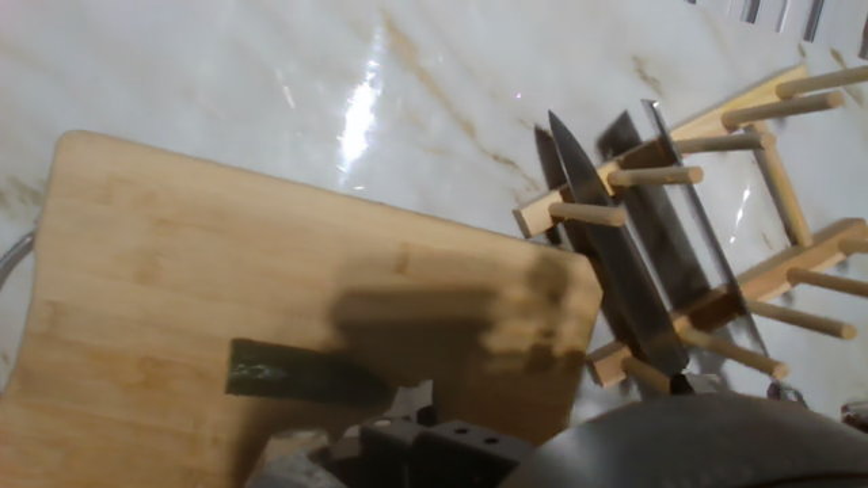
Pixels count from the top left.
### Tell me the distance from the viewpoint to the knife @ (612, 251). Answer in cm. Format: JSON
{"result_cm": 37.6}

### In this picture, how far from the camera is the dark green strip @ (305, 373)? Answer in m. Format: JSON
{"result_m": 0.350}

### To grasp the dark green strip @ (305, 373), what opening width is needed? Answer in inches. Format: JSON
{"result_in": 1.1}

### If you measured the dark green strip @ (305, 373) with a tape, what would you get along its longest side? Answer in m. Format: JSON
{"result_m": 0.091}

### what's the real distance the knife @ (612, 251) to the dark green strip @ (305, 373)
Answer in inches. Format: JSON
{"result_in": 7.7}

